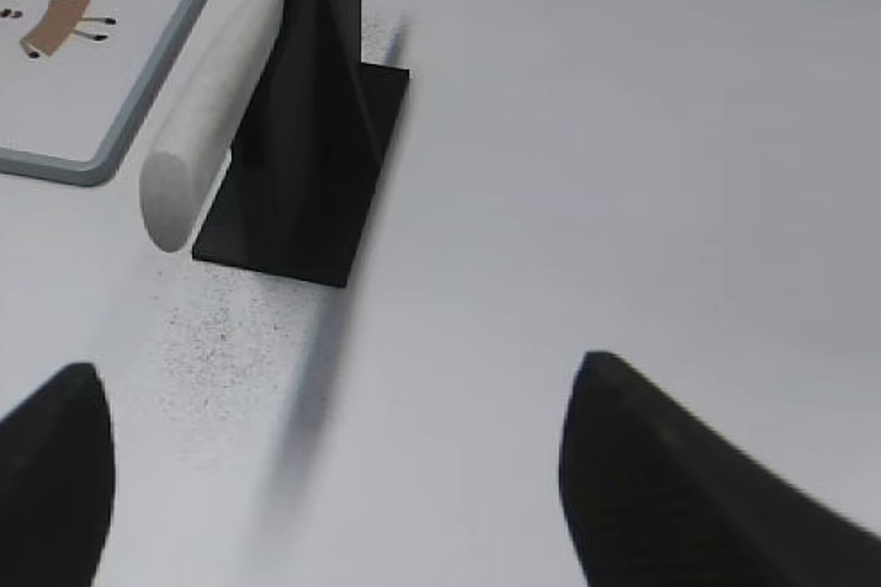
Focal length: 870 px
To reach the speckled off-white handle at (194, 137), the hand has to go left.
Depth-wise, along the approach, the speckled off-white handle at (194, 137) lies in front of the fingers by 0.156 meters.
